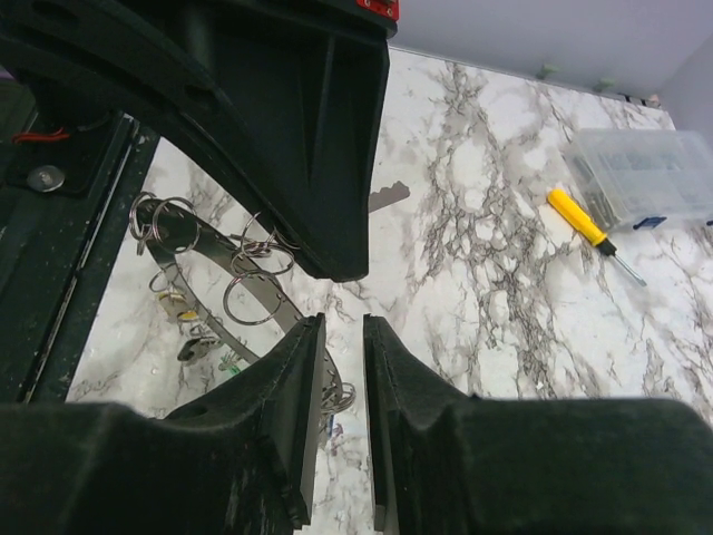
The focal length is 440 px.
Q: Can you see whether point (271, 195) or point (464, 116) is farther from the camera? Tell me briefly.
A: point (464, 116)
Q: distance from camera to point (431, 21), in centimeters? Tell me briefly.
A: Estimated at 63.8 cm.
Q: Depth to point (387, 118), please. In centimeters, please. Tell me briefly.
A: About 54.2 cm.
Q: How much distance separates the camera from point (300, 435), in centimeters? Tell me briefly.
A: Close to 11.0 cm.
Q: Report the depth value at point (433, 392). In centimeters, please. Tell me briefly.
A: Roughly 8.1 cm from the viewpoint.
